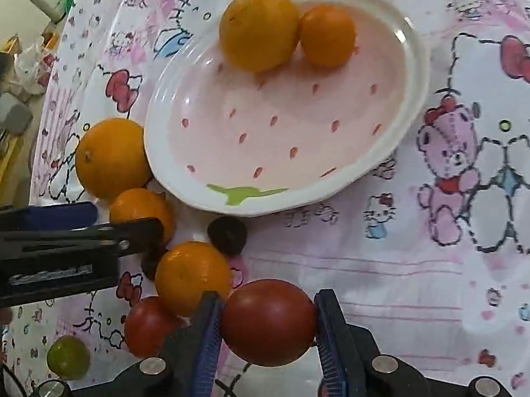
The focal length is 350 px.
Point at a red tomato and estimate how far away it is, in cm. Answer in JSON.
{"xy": [268, 322], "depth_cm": 10.4}
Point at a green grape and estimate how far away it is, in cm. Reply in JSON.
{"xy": [68, 356], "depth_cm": 19.1}
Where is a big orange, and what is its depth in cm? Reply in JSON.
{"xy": [111, 157], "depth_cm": 21.8}
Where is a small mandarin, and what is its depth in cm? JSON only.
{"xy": [139, 210], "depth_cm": 20.2}
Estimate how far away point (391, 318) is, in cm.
15.1
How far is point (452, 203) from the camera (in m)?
0.160
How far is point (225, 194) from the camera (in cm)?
19.9
